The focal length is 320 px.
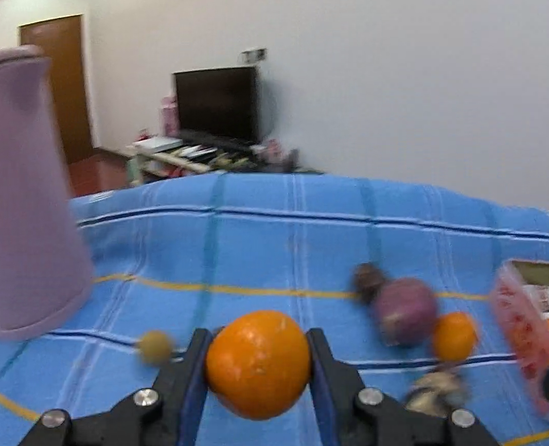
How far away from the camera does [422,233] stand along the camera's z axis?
29.9 centimetres

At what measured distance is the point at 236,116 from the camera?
1.72 m

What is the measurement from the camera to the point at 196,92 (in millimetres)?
1869

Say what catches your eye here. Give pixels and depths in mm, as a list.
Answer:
- tall lilac cylindrical container (1, 194): 159 mm
- small tan round fruit (155, 347): 181 mm

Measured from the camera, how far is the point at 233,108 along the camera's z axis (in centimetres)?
171.6

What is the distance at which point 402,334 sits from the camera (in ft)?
0.63

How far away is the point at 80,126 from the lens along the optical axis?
3508mm

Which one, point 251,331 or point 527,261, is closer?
point 251,331

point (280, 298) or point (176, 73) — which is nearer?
point (280, 298)

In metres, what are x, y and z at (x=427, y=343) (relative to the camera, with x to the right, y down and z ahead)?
(0.120, 0.090, 0.210)

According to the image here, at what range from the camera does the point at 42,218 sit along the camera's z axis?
0.644 feet

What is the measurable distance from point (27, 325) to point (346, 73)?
150.5 cm

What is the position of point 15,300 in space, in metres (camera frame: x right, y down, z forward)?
(-0.205, 0.055, 0.181)

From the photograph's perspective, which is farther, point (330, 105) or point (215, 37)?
point (215, 37)

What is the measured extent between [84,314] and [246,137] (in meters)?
1.60

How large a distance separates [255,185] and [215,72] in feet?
5.41

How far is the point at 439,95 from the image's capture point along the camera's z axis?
1.10 metres

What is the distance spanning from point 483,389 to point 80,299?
33.7cm
